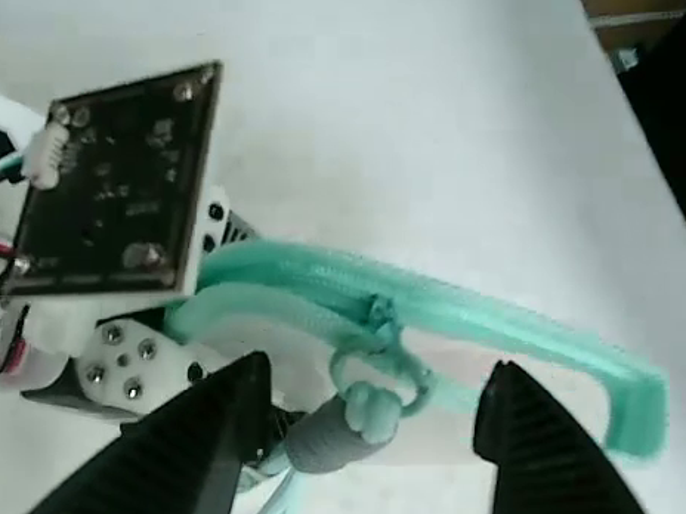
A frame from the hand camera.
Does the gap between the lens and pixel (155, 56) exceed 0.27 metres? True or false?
true
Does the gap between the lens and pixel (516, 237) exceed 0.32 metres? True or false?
true
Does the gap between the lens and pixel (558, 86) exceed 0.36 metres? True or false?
true
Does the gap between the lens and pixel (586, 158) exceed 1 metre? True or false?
false
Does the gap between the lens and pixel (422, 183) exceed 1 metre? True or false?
false
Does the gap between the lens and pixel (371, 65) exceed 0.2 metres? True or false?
true
